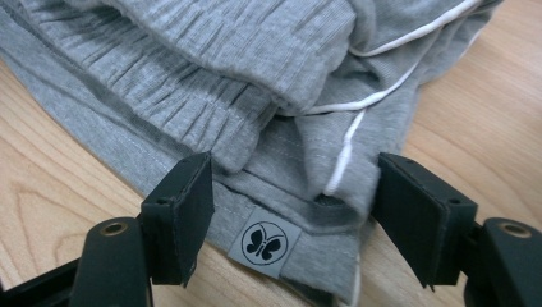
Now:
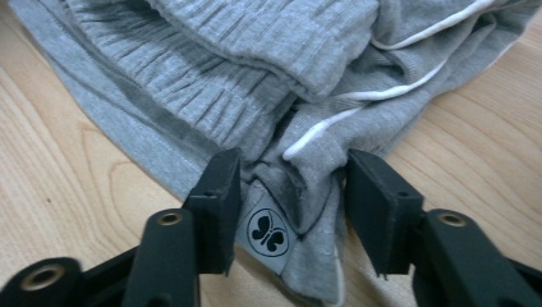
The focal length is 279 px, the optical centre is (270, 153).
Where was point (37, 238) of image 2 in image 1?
out of view
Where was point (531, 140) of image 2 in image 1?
[511, 188]
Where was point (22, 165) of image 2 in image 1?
out of view
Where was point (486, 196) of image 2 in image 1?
hidden
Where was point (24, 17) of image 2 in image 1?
out of view
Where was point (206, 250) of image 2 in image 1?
on the gripper
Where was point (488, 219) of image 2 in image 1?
hidden
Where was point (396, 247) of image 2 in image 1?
on the gripper
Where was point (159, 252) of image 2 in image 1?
on the gripper
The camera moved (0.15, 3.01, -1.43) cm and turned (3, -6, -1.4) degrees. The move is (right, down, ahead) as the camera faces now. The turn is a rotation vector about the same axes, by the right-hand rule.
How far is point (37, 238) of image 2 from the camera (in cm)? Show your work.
Same point in image 1: out of view, so can't triangulate
Depth ≈ 10.6 cm
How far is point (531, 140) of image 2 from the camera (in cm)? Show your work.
Same point in image 1: (511, 188)
Lens distortion: small
Without the rotation = (511, 188) rotated by (-3, 6, 1.4) degrees = (569, 214)
Shift in y = 214 − 140 = 74 px
Pixels from centre = 214 − 153 = 61 px
Depth = (focal length × move down − pixels from centre × move ahead) / shift = (279 × 3.01 − 61 × (-1.43)) / 74 = (839.79 − (-87.23)) / 74 = 927.02 / 74 = 12.5 cm
